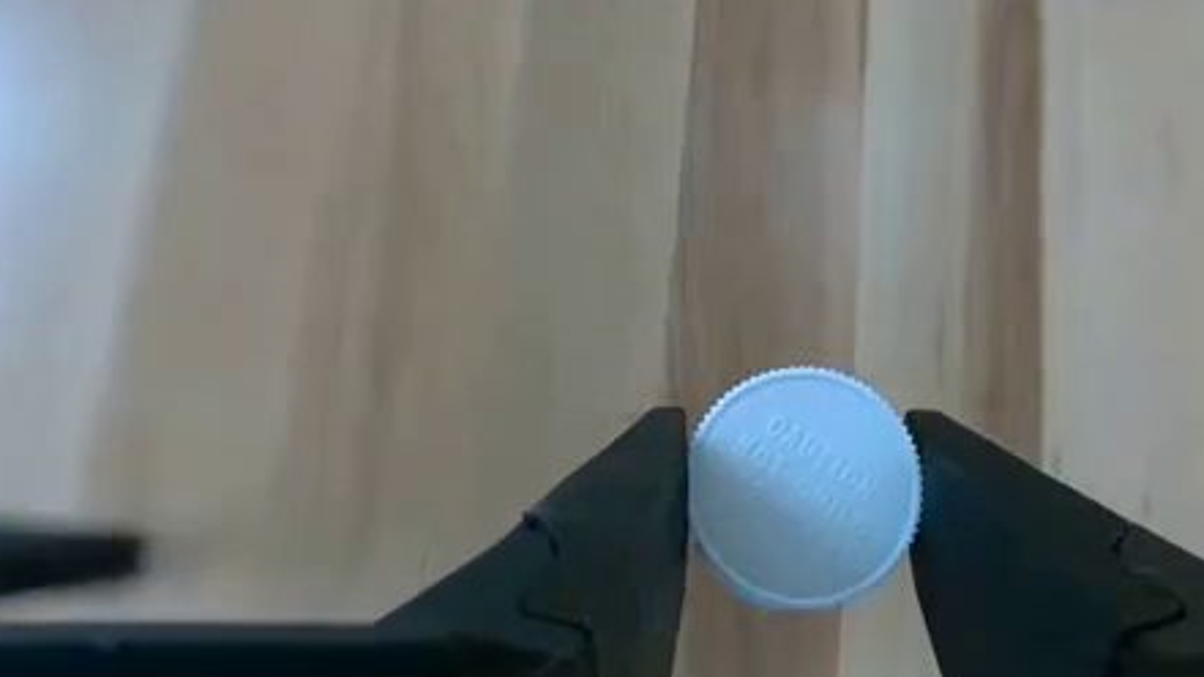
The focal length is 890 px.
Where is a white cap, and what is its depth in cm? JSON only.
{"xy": [806, 498], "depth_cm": 9.2}
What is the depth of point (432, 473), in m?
0.200
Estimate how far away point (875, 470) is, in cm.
9.2
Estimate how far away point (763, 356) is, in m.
0.205
